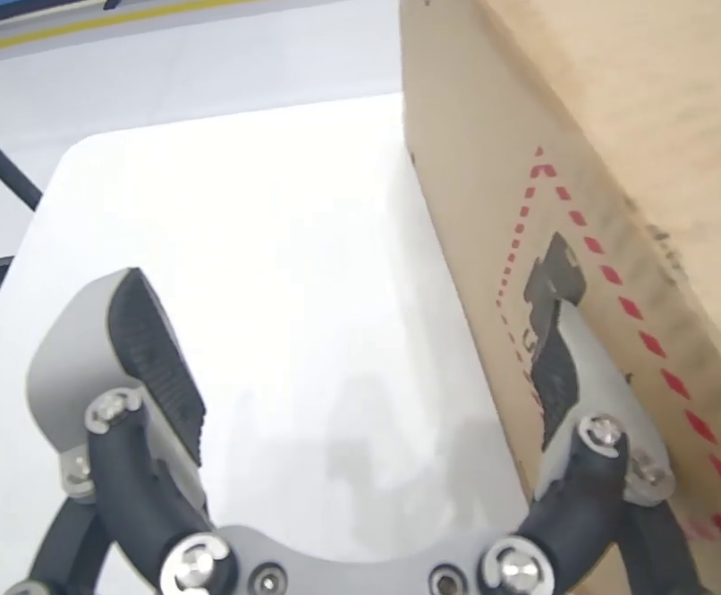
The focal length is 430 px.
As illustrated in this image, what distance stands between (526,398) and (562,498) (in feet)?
0.353

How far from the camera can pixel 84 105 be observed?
155.4 centimetres

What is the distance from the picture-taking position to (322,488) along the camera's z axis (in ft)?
0.702

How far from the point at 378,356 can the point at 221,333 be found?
0.324ft

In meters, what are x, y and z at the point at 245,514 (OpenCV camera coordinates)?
(-0.057, 0.107, 0.211)

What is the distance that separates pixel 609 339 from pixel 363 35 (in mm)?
1846

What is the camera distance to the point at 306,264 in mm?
284

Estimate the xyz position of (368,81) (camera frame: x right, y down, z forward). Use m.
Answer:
(0.027, -0.753, 1.458)

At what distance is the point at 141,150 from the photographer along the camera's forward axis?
0.361 m

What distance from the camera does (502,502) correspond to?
20.3 centimetres

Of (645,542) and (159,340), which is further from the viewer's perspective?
(159,340)

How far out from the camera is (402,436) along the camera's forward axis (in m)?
0.223

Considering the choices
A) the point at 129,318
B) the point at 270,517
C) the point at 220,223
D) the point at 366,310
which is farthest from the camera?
the point at 220,223

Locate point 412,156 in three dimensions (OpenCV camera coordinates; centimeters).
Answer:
(3.8, -10.3, 30.7)

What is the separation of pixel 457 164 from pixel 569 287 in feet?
0.335

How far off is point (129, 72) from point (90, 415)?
202.1 centimetres

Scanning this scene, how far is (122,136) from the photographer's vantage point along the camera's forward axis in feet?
1.224

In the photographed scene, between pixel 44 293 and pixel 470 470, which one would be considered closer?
pixel 470 470

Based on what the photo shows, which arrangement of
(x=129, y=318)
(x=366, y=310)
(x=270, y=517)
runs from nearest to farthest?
(x=129, y=318) < (x=270, y=517) < (x=366, y=310)

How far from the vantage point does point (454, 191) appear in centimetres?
21.6

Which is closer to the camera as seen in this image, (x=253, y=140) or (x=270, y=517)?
(x=270, y=517)

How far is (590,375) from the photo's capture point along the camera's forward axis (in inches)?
3.80

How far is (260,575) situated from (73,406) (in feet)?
0.170
